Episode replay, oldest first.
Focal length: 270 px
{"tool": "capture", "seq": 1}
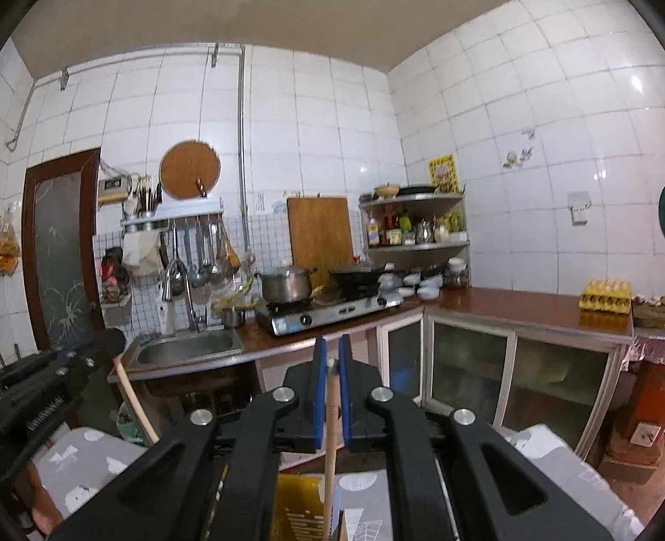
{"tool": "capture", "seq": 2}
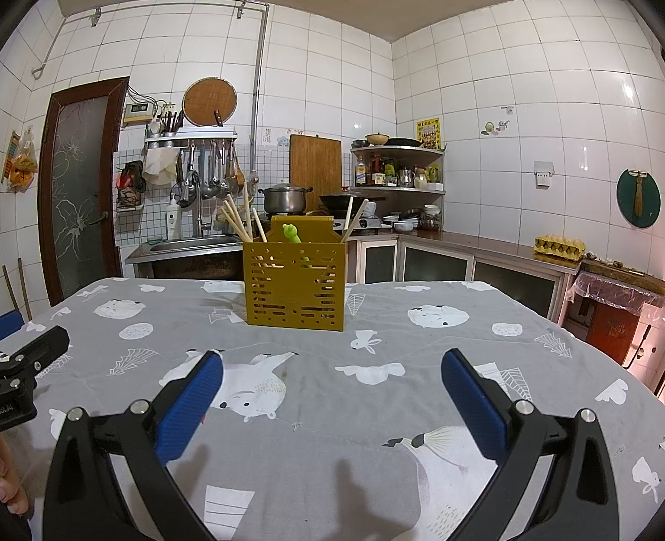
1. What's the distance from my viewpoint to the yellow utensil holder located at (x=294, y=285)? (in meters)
0.38 m.
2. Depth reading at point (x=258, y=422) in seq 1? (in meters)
0.06 m.
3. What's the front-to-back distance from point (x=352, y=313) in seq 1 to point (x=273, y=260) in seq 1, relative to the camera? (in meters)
0.32 m.
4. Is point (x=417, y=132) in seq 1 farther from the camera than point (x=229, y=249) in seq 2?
Yes.
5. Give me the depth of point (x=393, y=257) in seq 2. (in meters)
1.68 m.
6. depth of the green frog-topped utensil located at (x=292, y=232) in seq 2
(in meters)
0.37 m.
